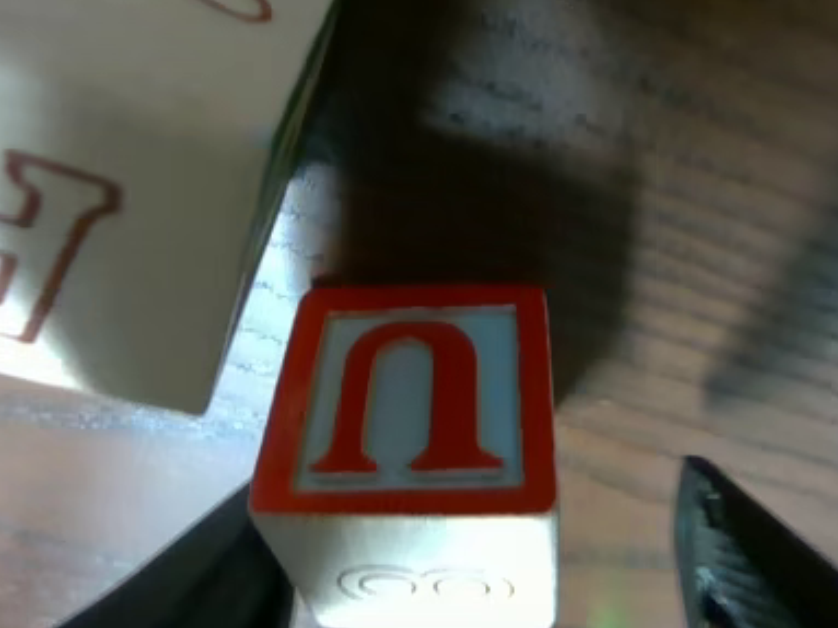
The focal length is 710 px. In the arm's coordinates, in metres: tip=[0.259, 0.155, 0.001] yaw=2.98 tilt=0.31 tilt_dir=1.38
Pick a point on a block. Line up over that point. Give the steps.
Block: pixel (401, 502)
Where the gripper would land: (473, 520)
Gap right in the picture: about -0.006 m
Gap up in the picture: about 0.027 m
Picture right, in the arm's axes = (cos(yaw), sin(yaw)) = (cos(2.98), sin(2.98)) = (-0.987, 0.161)
Picture up, in the arm's axes = (-sin(yaw), cos(yaw)) = (-0.161, -0.987)
Move = gap right * picture right + gap up * picture up = -0.006 * (-0.987, 0.161) + 0.027 * (-0.161, -0.987) = (0.002, -0.028) m
Target = tip + move = (0.259, 0.155) + (0.002, -0.028) = (0.261, 0.127) m
Distance to move = sqrt(0.002^2 + (-0.028)^2) = 0.028 m
Lined up before moving (within 0.02 m)? 0.028 >= 0.02, so no
